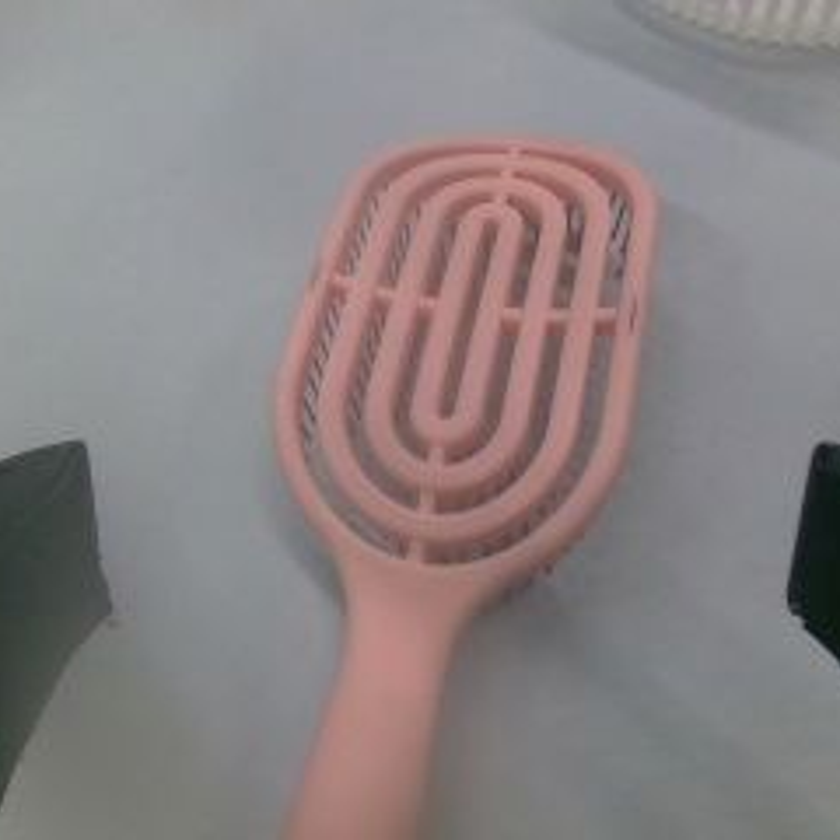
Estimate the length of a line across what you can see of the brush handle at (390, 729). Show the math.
True span: about 1.9 cm
Edge pixels: (328, 716), (431, 738)
Span in pixels = sqrt((431 - 328)^2 + (738 - 716)^2) = 105 px
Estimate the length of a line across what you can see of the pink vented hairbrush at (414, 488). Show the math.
True span: about 6.1 cm
Edge pixels: (286, 470), (594, 514)
Span in pixels = sqrt((594 - 286)^2 + (514 - 470)^2) = 311 px
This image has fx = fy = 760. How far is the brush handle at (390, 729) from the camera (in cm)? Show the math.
Distance from the camera = focal length * true span / span in pixels = 760 * 1.9 / 105 = 13.8 cm
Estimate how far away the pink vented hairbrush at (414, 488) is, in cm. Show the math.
Distance from the camera = focal length * true span / span in pixels = 760 * 6.1 / 311 = 14.9 cm
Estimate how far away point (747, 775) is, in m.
0.142
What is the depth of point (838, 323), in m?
0.179
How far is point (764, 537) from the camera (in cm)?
16.1
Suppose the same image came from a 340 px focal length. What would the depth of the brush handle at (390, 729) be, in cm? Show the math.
Distance from the camera = focal length * true span / span in pixels = 340 * 1.9 / 105 = 6.2 cm
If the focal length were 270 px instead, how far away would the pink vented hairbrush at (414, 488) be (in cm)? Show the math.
Distance from the camera = focal length * true span / span in pixels = 270 * 6.1 / 311 = 5.3 cm
